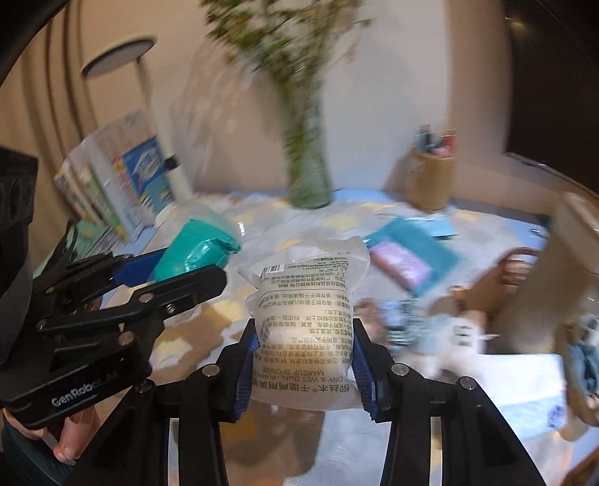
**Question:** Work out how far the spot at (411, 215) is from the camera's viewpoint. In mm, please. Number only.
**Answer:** 389

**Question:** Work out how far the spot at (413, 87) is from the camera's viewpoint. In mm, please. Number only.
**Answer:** 332

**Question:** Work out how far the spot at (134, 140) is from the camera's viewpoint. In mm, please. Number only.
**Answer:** 448

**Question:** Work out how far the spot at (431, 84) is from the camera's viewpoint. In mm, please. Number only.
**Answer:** 314

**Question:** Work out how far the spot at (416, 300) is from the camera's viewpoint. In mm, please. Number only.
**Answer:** 263

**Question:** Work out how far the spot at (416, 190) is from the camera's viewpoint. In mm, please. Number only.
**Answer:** 395

